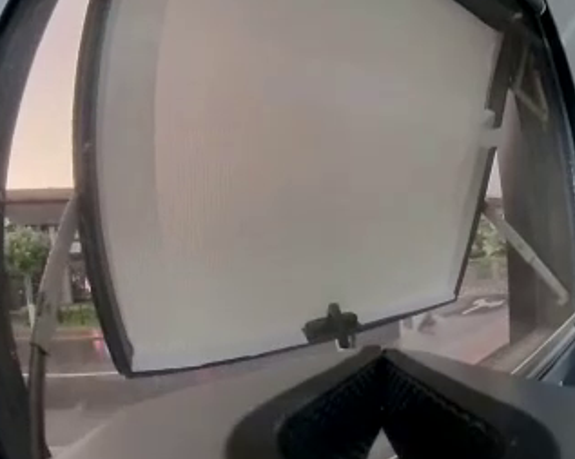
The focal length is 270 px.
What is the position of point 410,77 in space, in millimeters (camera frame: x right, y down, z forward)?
(226, -306, 455)

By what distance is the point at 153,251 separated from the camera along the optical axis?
17.17 inches

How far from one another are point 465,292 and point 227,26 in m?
0.838

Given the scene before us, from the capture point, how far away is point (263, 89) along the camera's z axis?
15.87 inches

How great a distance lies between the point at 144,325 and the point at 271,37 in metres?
0.506

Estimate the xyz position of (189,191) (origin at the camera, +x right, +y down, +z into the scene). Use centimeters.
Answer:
(-14.8, -5.5, 42.3)

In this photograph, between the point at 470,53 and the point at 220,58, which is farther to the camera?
the point at 470,53

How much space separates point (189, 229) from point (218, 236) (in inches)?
1.83

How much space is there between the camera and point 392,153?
49.7 cm

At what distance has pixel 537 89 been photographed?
0.404 m

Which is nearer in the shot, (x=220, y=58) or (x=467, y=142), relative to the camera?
(x=220, y=58)

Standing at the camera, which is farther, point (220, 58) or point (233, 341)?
point (233, 341)

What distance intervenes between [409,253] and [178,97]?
0.545m

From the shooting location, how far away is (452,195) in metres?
0.577

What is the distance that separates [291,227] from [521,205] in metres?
0.552

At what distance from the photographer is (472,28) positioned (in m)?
0.448

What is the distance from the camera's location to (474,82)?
0.496 m

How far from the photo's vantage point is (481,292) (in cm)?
65.3

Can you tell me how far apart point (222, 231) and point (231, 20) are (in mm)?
319

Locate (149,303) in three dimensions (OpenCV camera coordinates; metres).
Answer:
(-0.233, 0.121, 0.460)

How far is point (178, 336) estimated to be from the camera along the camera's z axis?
0.492 m
